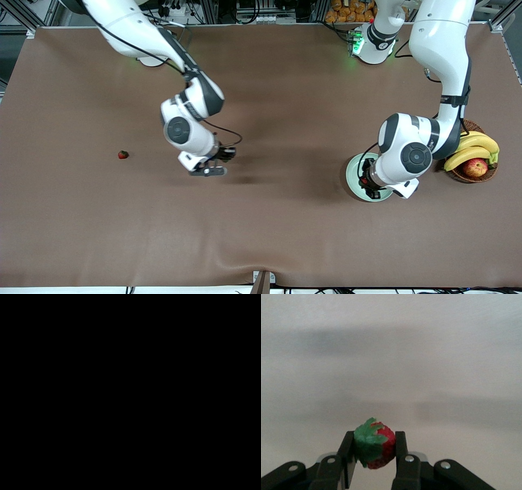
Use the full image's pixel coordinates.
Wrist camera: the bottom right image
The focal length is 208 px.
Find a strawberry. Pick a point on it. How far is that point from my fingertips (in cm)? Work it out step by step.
Where the fingertips would meet: at (375, 442), depth ≈ 16.4 cm
Strawberry: at (373, 444), depth ≈ 12.8 cm
Forward = object depth - fingertip depth = 12.8 - 16.4 = -3.6 cm
Right of the fingertips ≈ 0.1 cm
Down from the fingertips ≈ -1.2 cm
Total distance = √(forward² + right² + down²) = √((-3.6)² + 0.1² + (-1.2)²) = 3.8 cm
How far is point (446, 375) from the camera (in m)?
0.210
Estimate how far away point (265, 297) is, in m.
0.226
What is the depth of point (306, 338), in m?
0.228
